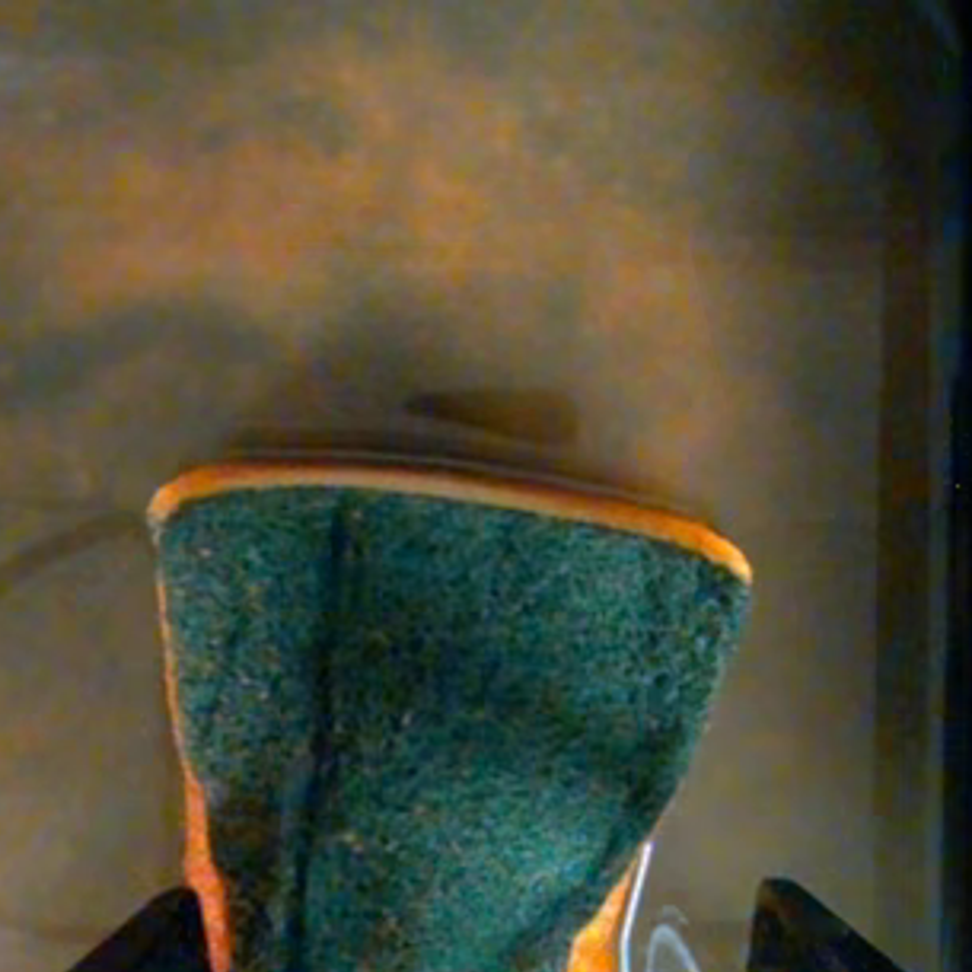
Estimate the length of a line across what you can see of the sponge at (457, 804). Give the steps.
True span ≈ 4.2 cm
Endpoints: (189, 804), (664, 804)
Span in pixels = 664 - 189 = 475 px
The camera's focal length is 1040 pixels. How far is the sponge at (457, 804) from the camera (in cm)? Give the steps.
Depth = focal length * true span / span in pixels = 1040 * 4.2 / 475 = 9.2 cm
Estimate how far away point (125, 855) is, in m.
0.12
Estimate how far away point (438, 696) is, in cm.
8.8
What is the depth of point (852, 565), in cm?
12.1
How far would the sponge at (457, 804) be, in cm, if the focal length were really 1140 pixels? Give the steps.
Depth = focal length * true span / span in pixels = 1140 * 4.2 / 475 = 10.1 cm
